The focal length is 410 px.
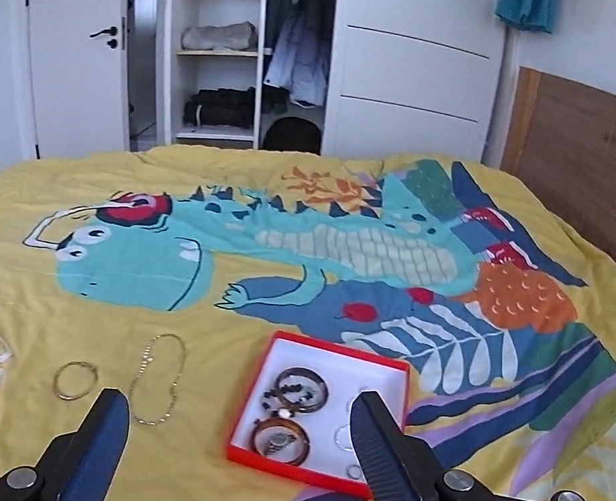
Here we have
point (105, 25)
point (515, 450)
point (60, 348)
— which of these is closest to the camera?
point (515, 450)

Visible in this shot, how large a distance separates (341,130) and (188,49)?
742 millimetres

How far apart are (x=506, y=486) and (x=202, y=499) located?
1.231ft

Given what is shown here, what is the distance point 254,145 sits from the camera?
177.6cm

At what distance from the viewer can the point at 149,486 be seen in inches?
15.21

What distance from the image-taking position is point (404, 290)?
781 millimetres

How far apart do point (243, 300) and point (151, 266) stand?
0.20 meters

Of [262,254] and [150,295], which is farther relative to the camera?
[262,254]

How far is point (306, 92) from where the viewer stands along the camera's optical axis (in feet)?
5.32

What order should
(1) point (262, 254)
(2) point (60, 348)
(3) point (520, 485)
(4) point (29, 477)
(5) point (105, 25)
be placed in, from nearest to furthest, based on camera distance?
(4) point (29, 477)
(3) point (520, 485)
(2) point (60, 348)
(1) point (262, 254)
(5) point (105, 25)

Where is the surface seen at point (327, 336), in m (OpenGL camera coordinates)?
(0.033, -0.135, -0.645)

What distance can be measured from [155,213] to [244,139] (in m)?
0.94

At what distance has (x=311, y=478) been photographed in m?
0.41

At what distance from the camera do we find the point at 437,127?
5.547ft

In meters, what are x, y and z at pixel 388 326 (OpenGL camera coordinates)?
(0.137, -0.124, -0.682)

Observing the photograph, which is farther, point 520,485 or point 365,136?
point 365,136

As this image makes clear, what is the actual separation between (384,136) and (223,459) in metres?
1.52

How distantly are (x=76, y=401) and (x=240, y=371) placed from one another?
0.779ft

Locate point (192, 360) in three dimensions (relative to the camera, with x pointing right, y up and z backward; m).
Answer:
(-0.165, -0.158, -0.567)

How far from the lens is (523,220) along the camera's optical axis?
956 mm

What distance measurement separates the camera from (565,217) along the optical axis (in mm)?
1144

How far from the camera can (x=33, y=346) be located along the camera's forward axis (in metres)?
0.53

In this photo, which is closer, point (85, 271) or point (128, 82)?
point (85, 271)
